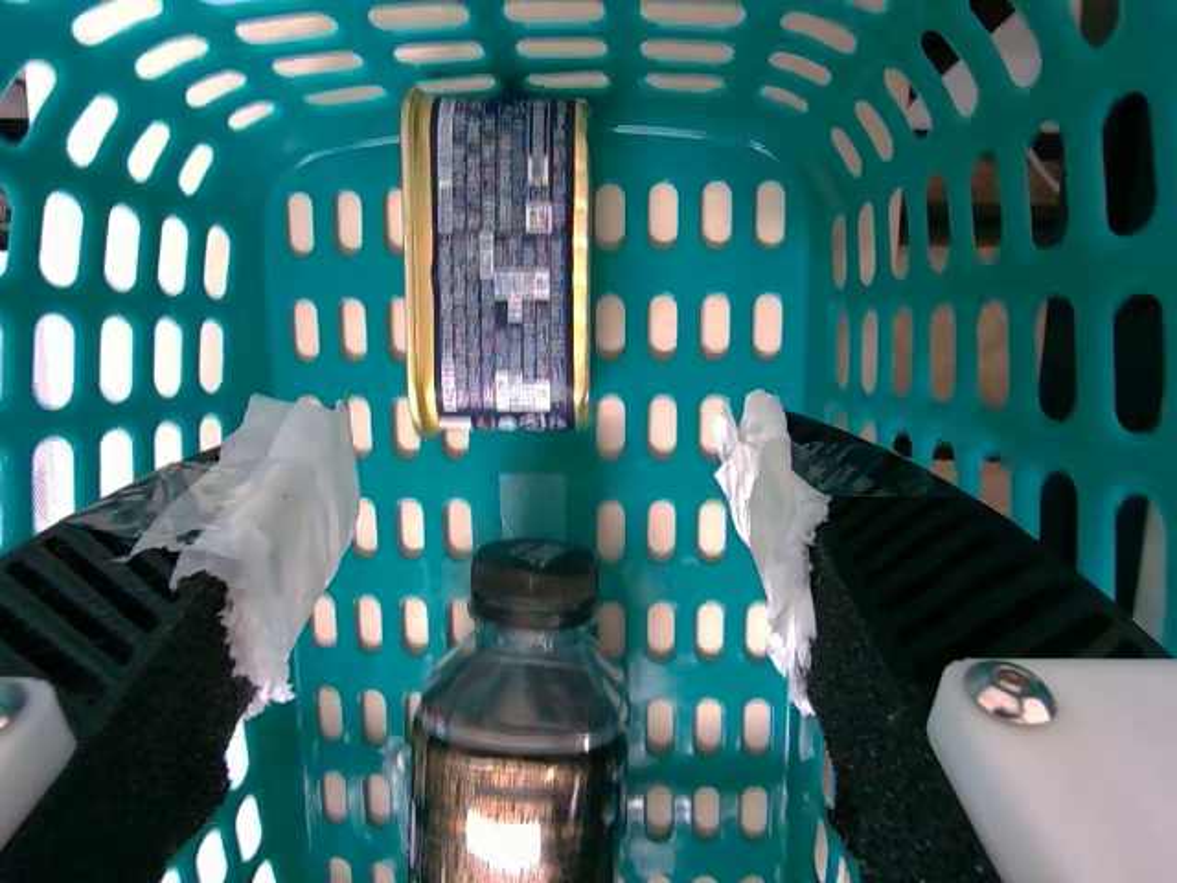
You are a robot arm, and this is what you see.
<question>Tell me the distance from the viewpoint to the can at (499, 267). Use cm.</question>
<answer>The depth is 20.0 cm.</answer>
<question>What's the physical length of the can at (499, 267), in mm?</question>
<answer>close to 92 mm</answer>
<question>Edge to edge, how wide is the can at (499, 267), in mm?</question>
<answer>That'd be about 51 mm.</answer>
